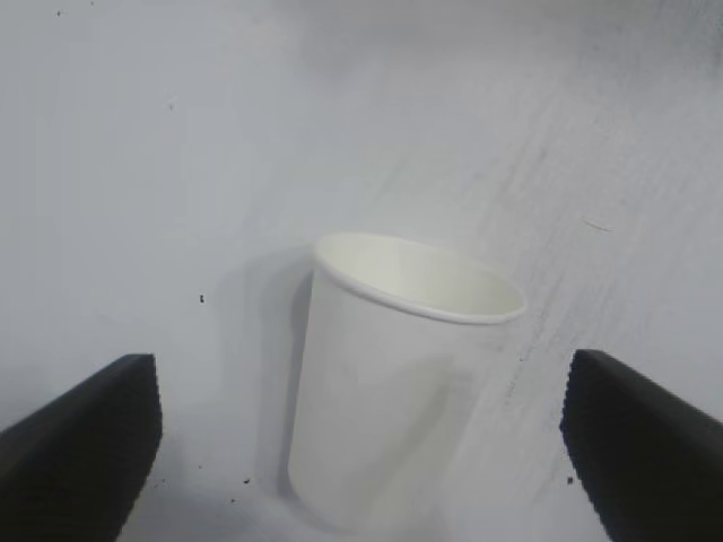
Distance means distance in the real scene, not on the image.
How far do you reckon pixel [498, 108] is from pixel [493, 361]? Roughly 9.1 cm.
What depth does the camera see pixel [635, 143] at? Roughly 20.3 cm.
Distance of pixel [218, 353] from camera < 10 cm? No.
